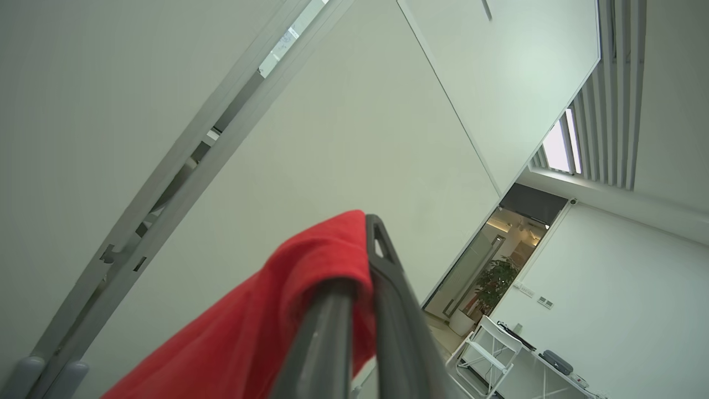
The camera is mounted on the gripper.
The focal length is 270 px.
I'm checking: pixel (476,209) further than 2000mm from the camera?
Nope.
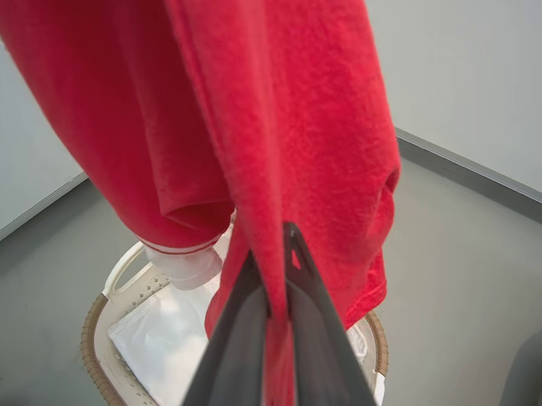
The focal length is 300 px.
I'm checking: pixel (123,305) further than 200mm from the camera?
Yep.
